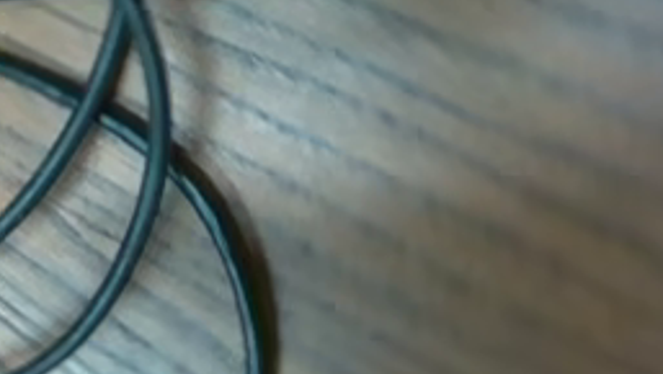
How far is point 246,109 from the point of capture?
150 mm

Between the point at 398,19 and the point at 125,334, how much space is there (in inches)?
3.10

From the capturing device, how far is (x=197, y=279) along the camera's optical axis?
15.8 cm

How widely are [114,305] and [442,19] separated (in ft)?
0.265

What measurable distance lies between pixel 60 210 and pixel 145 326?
2.8 centimetres

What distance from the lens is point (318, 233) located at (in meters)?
0.153

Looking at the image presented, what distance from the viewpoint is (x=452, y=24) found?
0.143 metres

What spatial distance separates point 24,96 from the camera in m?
0.155

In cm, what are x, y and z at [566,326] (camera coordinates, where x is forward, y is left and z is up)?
(15.1, -3.8, -2.3)

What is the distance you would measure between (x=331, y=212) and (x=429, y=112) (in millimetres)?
24

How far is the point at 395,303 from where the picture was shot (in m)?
0.154

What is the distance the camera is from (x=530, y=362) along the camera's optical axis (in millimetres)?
153

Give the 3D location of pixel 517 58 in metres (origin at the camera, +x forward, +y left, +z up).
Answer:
(0.143, -0.029, 0.021)

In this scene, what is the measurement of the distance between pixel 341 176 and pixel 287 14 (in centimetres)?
3.0

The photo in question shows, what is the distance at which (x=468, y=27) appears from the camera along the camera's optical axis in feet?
0.468

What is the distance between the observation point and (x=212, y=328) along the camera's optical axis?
159 millimetres

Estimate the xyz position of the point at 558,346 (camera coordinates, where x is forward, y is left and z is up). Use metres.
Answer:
(0.152, -0.037, -0.027)

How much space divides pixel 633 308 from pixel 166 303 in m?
0.080
